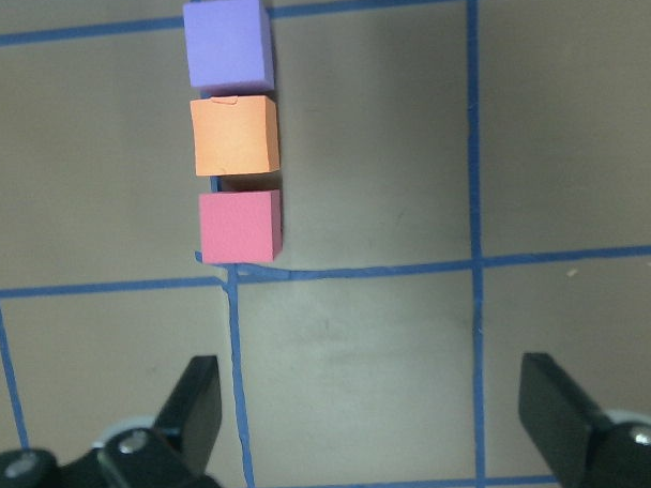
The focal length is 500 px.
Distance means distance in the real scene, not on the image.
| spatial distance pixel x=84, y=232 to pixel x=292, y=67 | 24.8 cm. |
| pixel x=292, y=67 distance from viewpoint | 43.6 cm. |
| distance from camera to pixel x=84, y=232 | 47.6 cm. |
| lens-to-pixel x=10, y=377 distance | 51.0 cm. |
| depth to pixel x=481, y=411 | 49.8 cm. |
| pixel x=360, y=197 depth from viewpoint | 45.8 cm. |
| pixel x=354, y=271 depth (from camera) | 47.2 cm. |
